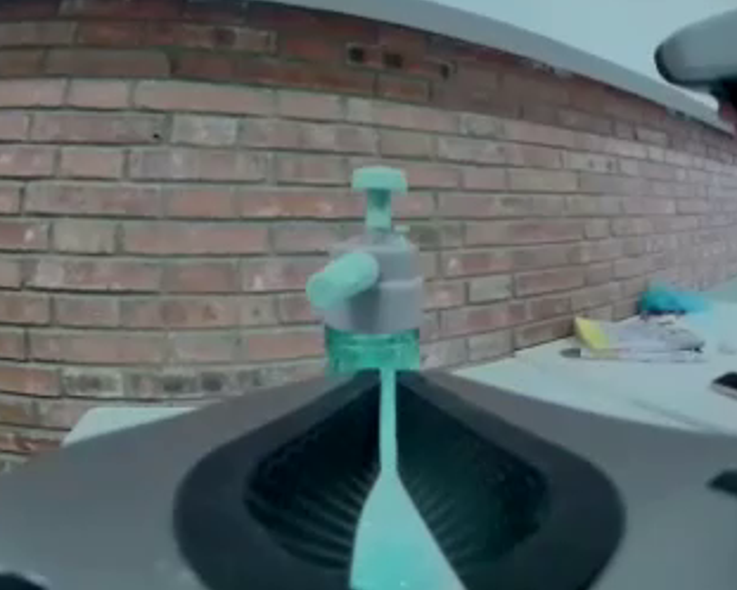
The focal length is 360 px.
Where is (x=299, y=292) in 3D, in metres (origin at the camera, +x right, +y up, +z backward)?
(-0.115, 0.002, -0.604)

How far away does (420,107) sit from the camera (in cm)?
62.1

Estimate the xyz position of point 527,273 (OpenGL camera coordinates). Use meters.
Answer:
(0.350, 0.036, -0.755)

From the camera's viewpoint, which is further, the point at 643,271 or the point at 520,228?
the point at 643,271

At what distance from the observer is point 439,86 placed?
24.65 inches

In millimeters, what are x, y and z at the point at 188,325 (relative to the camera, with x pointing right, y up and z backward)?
(-285, -58, -558)

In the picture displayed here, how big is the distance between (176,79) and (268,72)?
0.16 meters

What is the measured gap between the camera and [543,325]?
791mm

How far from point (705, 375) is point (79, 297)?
104.7 cm

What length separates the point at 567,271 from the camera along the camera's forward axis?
79.8 cm

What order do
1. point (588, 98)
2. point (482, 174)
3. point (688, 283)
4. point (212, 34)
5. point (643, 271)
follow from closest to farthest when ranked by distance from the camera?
point (212, 34) < point (482, 174) < point (588, 98) < point (643, 271) < point (688, 283)

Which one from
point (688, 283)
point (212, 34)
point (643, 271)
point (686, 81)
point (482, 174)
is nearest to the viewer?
point (686, 81)

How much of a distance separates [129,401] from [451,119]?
77.8 centimetres

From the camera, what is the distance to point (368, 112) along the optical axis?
0.59 m

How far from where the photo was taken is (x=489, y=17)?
0.49m

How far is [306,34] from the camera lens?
0.53m

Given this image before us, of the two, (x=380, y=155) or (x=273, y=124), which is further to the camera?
(x=380, y=155)

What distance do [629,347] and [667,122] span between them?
897 mm

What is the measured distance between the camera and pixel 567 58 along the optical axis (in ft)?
2.01

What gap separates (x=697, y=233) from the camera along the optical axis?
1034 millimetres

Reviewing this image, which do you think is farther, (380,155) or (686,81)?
(380,155)

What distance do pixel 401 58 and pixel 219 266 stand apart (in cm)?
51.7

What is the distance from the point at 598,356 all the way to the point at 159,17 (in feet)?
3.45
